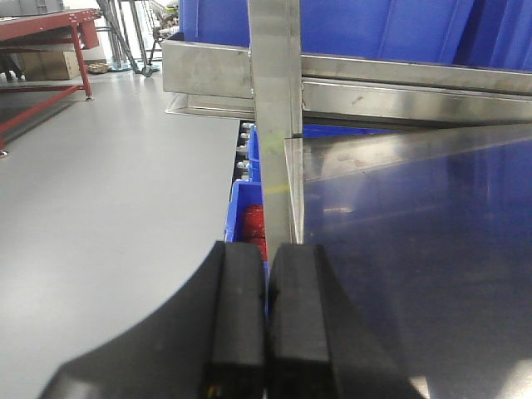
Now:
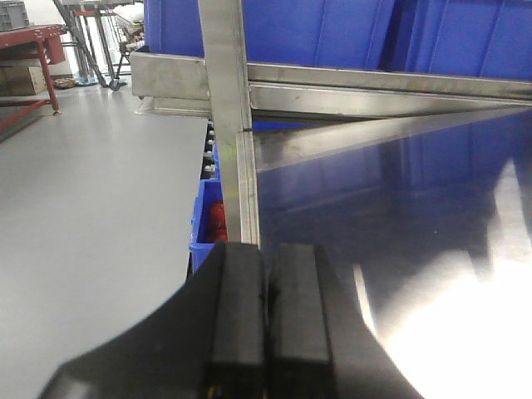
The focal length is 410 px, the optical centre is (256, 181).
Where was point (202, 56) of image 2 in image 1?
[246, 45]
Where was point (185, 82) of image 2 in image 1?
[225, 77]
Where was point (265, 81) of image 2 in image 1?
[321, 77]
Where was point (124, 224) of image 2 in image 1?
[152, 217]
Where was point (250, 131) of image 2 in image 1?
[300, 138]
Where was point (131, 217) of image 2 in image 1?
[160, 211]
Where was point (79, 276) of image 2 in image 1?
[105, 272]
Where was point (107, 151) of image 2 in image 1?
[138, 140]
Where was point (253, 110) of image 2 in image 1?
[304, 111]
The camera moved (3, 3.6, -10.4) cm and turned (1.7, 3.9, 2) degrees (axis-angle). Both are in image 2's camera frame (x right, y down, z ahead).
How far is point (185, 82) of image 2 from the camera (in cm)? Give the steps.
In image 1: (225, 77)
Lens distortion: small
Corrected for the turn = (225, 77) rotated by (-1.7, -3.9, -2) degrees = (194, 91)
Parallax in x = 194 - 185 = 9 px, too small to triangulate
Estimated depth ≈ 67.4 cm
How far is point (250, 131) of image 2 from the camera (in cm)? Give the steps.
In image 1: (300, 138)
Lens distortion: small
Corrected for the turn = (300, 138) rotated by (-1.7, -3.9, -2) degrees = (271, 149)
Parallax in x = 271 - 250 = 21 px
Pixels from centre = 271 - 256 = 15 px
Depth = (focal length · move right - pixels from centre · move ahead) / parallax = (410 · 3 - 15 · (-10.4)) / 21 = (1230 - (-156)) / 21 = 1386 / 21 = 66.0 cm
